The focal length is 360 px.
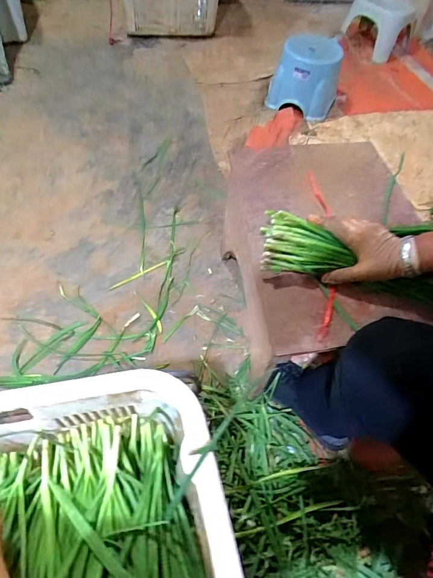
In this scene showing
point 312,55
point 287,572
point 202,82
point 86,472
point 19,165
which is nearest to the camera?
point 86,472

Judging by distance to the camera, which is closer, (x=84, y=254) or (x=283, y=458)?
(x=283, y=458)

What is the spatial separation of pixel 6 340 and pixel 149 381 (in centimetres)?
57.9

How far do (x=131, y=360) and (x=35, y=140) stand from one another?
0.924 meters

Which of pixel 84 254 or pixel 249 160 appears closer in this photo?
pixel 249 160

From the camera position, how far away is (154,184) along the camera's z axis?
117.5cm

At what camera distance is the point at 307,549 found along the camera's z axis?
2.048 feet

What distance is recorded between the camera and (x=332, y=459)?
714 millimetres

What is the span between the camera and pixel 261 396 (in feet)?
2.453

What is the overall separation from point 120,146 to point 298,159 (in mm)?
795

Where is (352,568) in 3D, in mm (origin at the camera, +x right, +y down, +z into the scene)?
(235, 483, 622)

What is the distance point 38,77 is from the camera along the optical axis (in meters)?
1.513

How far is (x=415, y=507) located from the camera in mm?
685

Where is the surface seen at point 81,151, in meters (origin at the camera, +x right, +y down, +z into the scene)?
(-0.467, -0.476, 1.249)

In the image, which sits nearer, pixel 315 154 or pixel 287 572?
pixel 287 572

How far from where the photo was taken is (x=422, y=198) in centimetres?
120.1

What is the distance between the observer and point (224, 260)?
98.4 centimetres

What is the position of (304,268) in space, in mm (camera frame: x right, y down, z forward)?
(136, -31, 555)

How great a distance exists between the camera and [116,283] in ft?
3.097

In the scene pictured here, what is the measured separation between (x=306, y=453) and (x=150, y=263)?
0.592 metres

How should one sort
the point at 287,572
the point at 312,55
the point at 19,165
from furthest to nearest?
the point at 312,55 > the point at 19,165 > the point at 287,572

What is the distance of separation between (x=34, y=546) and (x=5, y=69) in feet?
5.617

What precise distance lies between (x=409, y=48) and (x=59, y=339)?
6.577ft
